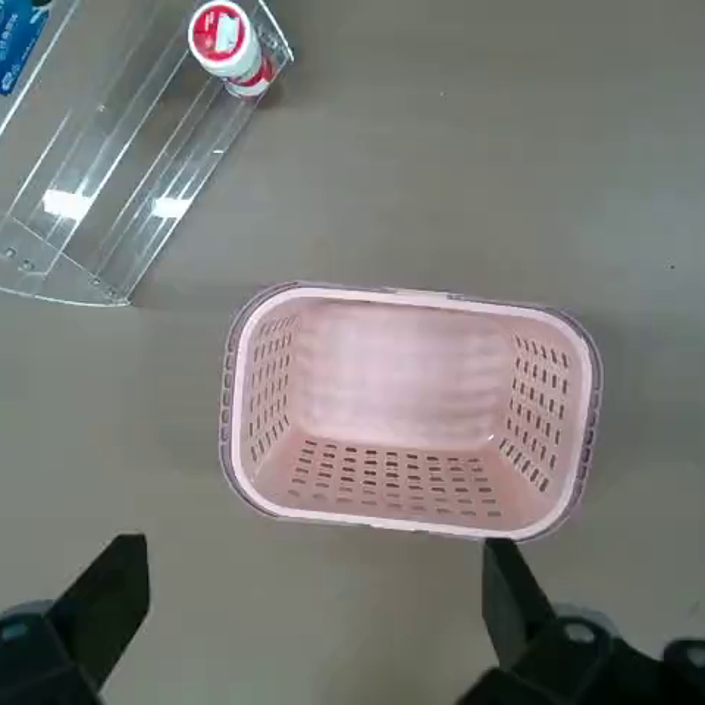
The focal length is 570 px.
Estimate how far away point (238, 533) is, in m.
0.67
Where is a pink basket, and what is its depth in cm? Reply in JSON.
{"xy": [391, 410], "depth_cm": 63.2}
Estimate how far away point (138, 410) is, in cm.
64.9
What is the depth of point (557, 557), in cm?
65.5
